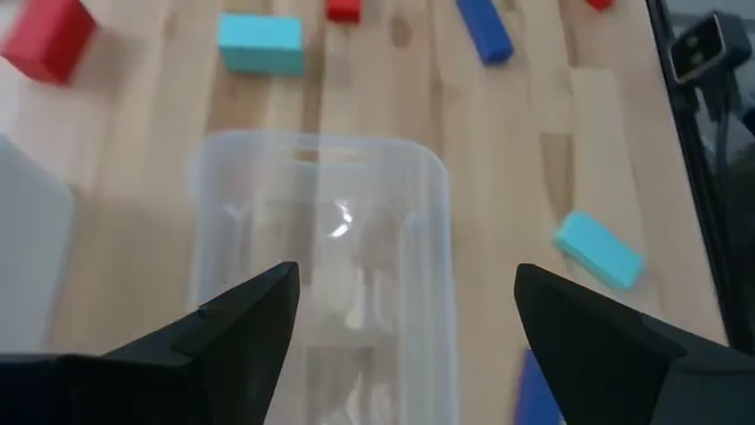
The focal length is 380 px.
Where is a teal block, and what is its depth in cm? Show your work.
Position in the image: (583, 237)
Edge pixels: (562, 222), (636, 279)
Span in the image = sqrt((636 - 562)**2 + (279 - 222)**2) = 93 px
Actual span ~ 7.0 cm
Depth = focal length * actual span / span in the image = 380 * 7.0 / 93 = 28.6 cm
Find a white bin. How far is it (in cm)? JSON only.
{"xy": [328, 202], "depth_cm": 28.8}
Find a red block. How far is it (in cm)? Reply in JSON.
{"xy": [51, 33], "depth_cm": 26.8}
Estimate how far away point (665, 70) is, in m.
0.357
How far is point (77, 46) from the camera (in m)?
0.290
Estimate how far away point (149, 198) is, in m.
0.272
